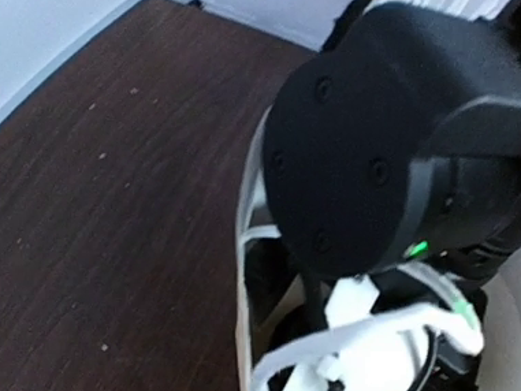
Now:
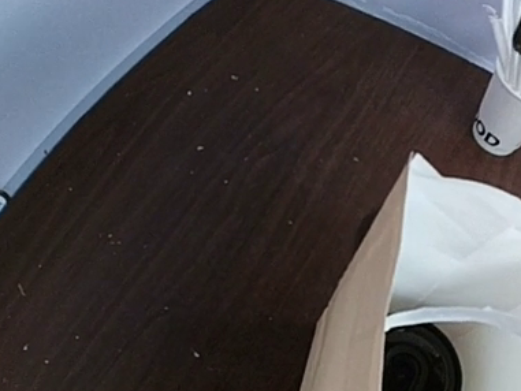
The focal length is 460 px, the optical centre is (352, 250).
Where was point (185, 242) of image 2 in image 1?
[90, 243]
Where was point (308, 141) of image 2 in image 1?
[203, 145]
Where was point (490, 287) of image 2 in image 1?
hidden
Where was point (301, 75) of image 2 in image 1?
[196, 87]
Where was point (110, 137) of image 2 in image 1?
[18, 150]
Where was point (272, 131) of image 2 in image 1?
[170, 138]
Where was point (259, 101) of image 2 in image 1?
[157, 112]
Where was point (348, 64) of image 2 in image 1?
[240, 75]
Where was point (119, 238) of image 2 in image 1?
[28, 242]
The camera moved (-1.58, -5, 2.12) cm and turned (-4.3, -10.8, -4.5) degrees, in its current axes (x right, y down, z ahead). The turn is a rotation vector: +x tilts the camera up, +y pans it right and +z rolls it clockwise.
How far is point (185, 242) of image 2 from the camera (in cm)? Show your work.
Match in image 1: (90, 243)
Lens distortion: too large to triangulate
Depth ≈ 43.4 cm
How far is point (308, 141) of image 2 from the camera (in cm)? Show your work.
Match in image 1: (203, 145)
Lens distortion: too large to triangulate
Depth ≈ 50.3 cm
